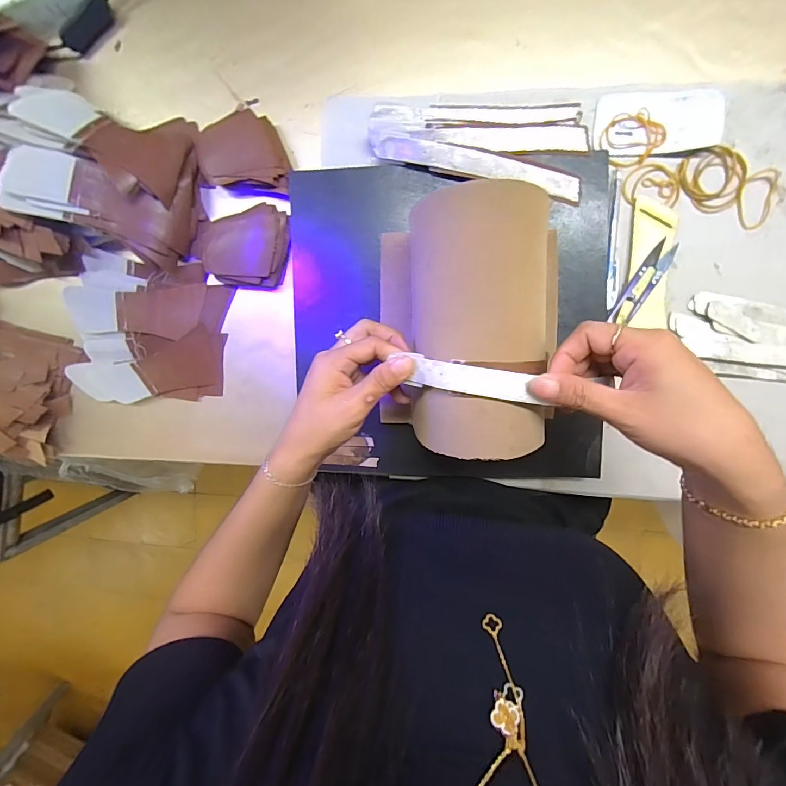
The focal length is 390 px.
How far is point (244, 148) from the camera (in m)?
0.39
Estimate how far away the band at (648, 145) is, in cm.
35.8
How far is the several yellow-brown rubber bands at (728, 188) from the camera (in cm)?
35.7
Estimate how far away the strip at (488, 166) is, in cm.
35.9
